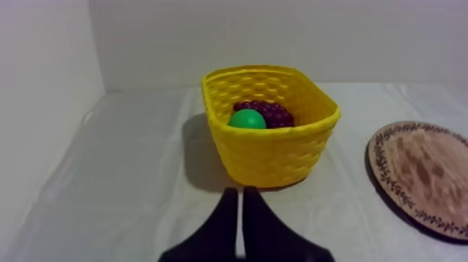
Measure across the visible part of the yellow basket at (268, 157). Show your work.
Real size: about 17.7 cm
Edges: (211, 132), (339, 117)
Apparent size = sqrt((339 - 211)^2 + (132 - 117)^2) = 129 px
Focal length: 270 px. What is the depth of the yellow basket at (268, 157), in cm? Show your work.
Distance from the camera = focal length * real size / apparent size = 270 * 17.7 / 129 = 37.0 cm
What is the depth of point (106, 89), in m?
0.737
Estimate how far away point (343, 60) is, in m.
0.690
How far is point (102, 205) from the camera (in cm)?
38.6
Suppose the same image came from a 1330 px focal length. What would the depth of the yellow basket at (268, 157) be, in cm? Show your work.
Distance from the camera = focal length * real size / apparent size = 1330 * 17.7 / 129 = 182.5 cm
